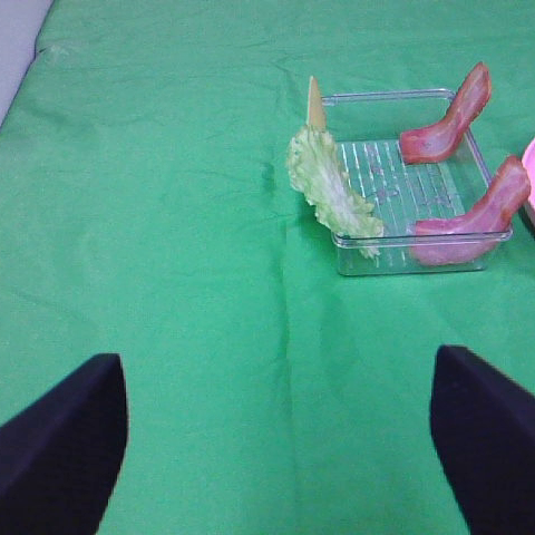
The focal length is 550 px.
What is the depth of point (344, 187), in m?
0.46
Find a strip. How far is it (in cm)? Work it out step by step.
Position in the image: (429, 144)
Edges: (406, 162), (491, 84)
Apparent size = sqrt((491 - 406)^2 + (162 - 84)^2) = 115 px
True size ≈ 10.6 cm
Distance = focal length * true size / apparent size = 550 * 10.6 / 115 = 50.7 cm
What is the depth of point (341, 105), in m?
0.54
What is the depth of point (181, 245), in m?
0.48
